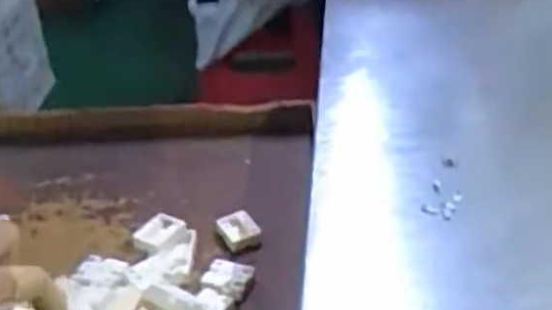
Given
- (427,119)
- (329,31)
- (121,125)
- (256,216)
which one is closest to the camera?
(427,119)

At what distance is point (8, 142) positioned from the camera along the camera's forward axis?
0.829 meters

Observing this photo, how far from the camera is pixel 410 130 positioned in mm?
564

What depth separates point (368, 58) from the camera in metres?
0.689

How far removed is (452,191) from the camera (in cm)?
48.5

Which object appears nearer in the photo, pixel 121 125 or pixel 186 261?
pixel 186 261

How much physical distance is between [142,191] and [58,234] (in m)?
0.093

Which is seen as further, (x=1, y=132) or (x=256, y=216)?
(x=1, y=132)

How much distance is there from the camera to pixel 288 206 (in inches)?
26.76

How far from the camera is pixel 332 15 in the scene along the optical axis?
76.6 cm

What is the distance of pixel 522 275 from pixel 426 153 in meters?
0.143

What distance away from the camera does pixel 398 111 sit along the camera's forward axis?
576mm

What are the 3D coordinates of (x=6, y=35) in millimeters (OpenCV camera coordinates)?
(-901, -402, 2550)

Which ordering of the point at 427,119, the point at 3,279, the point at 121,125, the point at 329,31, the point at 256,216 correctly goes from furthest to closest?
the point at 121,125 > the point at 329,31 > the point at 256,216 > the point at 427,119 > the point at 3,279

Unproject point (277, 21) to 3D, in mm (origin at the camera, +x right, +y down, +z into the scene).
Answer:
(7, -397, 2147)

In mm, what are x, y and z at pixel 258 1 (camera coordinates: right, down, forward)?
(-46, -445, 2108)

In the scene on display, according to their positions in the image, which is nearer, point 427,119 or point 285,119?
point 427,119

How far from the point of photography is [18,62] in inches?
85.07

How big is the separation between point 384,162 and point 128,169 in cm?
32.9

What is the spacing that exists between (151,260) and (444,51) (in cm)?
39.1

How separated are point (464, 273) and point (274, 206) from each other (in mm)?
283

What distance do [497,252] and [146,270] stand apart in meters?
0.266

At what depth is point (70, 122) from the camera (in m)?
0.846
